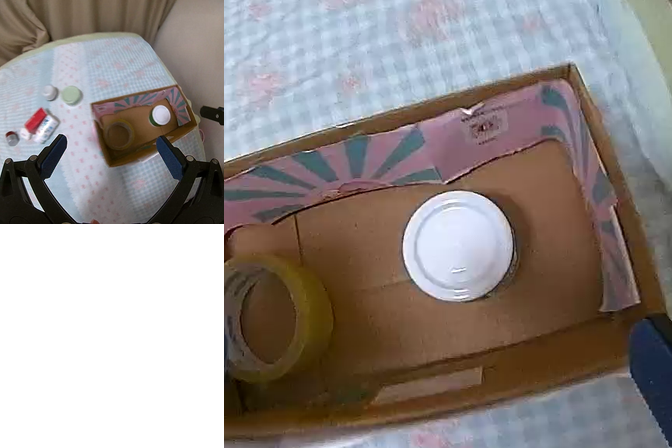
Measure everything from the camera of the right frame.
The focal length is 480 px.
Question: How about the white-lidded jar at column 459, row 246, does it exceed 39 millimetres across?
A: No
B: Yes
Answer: B

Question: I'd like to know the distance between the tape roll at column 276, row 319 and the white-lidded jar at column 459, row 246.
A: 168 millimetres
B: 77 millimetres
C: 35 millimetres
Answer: A

